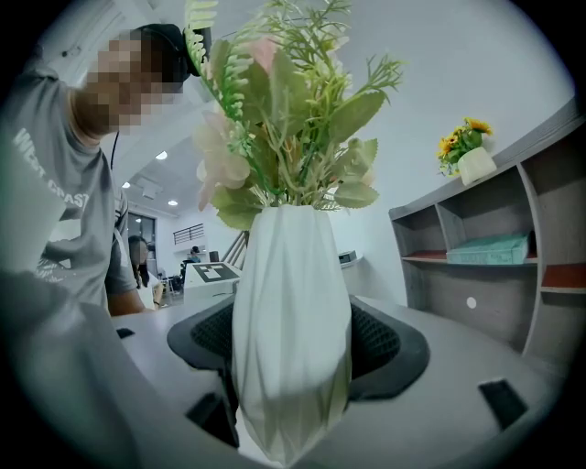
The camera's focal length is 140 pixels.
Input: Can you see whether the surface at 405,263 or the surface at 271,299 is farther from the camera?
Output: surface at 405,263
Input: I want to know how far the surface at 405,263 is from the surface at 255,278. [centimeters] Round it. Digits only.
Output: 73
Input: I want to know how far the surface at 370,305 is from the camera. [centimeters] Round it. Digits only.
Output: 8
Input: Find the difference in distance from the camera, the surface at 403,257 versus the surface at 286,269. [centimeters] Round it. Digits only.
Output: 45
Input: Compute the depth of the surface at 255,278 in camera coordinates. [centimeters] Round it. Digits only.
Output: 8
Input: How far from the camera would you say the surface at 268,312 is, in centimeters? Round it. Digits only.
Output: 8
Input: In three-dimensional space, how far apart are the surface at 271,299 and the surface at 403,257, in centimeters? Round it. Digits only.
Output: 69
